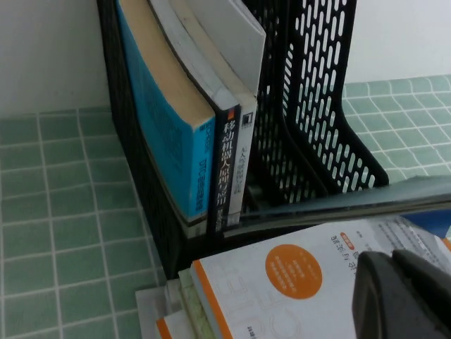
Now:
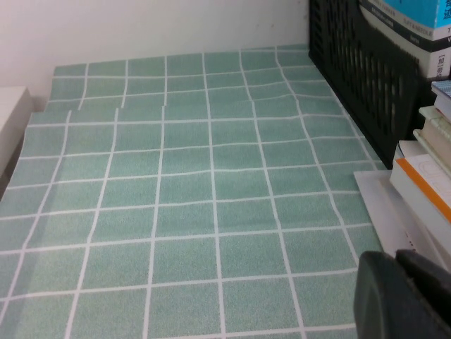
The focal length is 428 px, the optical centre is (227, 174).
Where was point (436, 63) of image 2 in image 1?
[194, 231]
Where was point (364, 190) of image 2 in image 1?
[144, 310]
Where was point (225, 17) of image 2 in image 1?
[18, 85]
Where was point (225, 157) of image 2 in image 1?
[16, 275]
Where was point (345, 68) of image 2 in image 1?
[138, 169]
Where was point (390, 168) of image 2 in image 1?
[168, 280]
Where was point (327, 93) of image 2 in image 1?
[125, 177]
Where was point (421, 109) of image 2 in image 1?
[179, 273]
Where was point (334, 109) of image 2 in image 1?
[129, 201]
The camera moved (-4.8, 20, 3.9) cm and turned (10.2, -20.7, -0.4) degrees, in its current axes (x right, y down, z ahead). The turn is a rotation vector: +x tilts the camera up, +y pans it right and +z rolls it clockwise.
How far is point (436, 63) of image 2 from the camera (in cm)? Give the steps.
Match in image 1: (194, 231)
Lens distortion: small
Corrected for the turn = (194, 231) rotated by (-10.2, 20.7, 0.4) degrees = (354, 316)
Shift in y = 316 - 63 = 253 px
Pixels from centre = 316 - 174 = 142 px
Depth = (focal length * move down - pixels from centre * move ahead) / shift = (428 * 20 - 142 * 3.9) / 253 = (8560 - 553.8) / 253 = 8006.2 / 253 = 31.6 cm
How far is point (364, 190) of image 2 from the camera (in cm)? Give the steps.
Match in image 1: (144, 310)
Lens distortion: small
Corrected for the turn = (144, 310) rotated by (-10.2, 20.7, 0.4) degrees = (299, 400)
Shift in y = 400 - 190 = 210 px
Pixels from centre = 400 - 174 = 226 px
Depth = (focal length * move down - pixels from centre * move ahead) / shift = (428 * 20 - 226 * 3.9) / 210 = (8560 - 881.4) / 210 = 7678.6 / 210 = 36.6 cm
